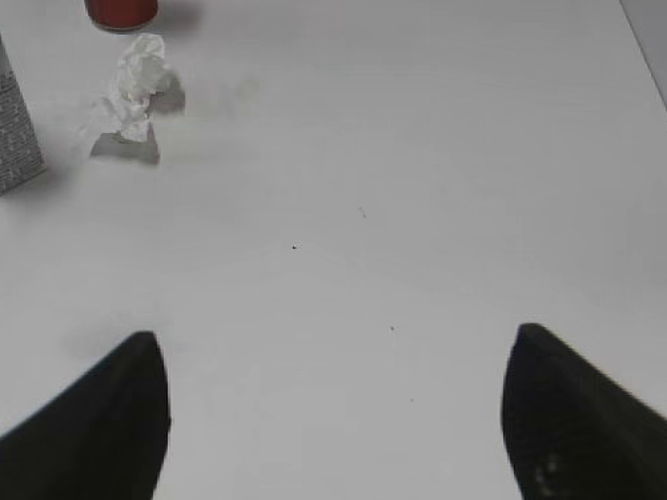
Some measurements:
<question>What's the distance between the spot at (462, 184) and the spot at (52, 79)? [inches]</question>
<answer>About 11.8 in.</answer>
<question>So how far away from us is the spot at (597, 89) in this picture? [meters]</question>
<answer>I'd say 0.519 m.</answer>
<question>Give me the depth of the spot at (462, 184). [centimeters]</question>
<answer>The spot at (462, 184) sits about 44.4 cm away.</answer>
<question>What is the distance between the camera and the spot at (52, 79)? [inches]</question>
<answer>Roughly 18.7 in.</answer>
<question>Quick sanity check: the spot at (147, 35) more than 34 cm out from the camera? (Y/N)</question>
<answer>Y</answer>
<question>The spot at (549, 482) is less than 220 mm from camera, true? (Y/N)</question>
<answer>Y</answer>
